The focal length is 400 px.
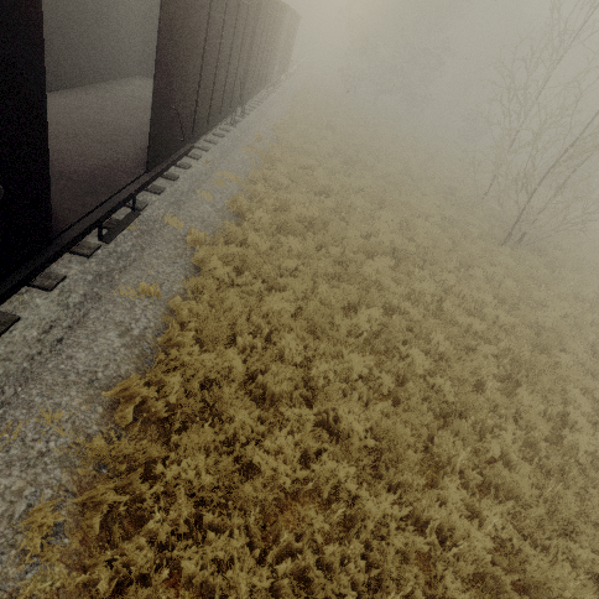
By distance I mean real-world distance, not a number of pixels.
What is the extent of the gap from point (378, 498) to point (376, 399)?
6.51ft

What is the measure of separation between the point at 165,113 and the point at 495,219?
14.3 m

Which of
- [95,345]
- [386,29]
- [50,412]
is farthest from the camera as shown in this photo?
[386,29]

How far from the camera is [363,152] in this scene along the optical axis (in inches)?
796

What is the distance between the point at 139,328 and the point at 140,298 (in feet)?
2.28

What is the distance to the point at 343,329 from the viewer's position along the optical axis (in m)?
7.06

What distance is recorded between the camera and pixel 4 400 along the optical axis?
14.5ft

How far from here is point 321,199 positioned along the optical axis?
13152mm

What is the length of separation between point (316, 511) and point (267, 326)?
3.10m

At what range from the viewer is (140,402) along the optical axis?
4998 millimetres

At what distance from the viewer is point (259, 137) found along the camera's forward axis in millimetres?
15746

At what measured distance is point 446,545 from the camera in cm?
491

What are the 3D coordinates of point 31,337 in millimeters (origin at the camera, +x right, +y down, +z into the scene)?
(-3358, 459, 5045)

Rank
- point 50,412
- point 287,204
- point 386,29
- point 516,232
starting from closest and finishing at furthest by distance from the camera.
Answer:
point 50,412 → point 287,204 → point 516,232 → point 386,29

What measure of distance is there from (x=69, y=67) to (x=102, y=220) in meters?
6.65

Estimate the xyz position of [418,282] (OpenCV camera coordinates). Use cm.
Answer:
(289, -43, 952)

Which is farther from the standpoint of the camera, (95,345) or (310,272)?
(310,272)

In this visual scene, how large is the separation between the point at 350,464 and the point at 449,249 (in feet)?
31.8

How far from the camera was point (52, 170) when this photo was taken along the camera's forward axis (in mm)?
5958

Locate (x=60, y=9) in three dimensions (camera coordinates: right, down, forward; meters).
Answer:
(-5.18, -6.30, 8.32)

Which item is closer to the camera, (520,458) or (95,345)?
(95,345)

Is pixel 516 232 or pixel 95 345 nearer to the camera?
pixel 95 345
